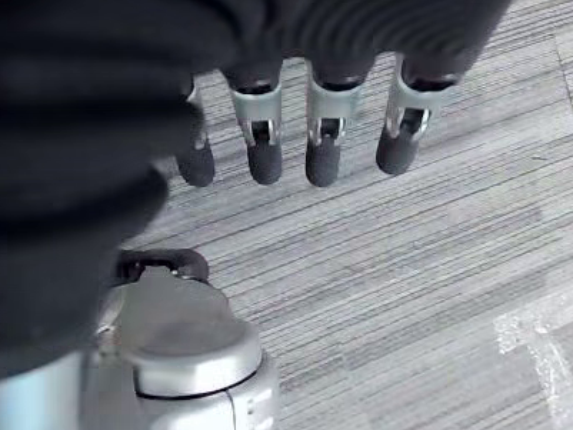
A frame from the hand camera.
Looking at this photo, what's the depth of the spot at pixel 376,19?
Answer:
9.5 cm
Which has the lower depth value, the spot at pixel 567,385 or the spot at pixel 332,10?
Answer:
the spot at pixel 332,10
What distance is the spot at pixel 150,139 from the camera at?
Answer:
6.8 cm
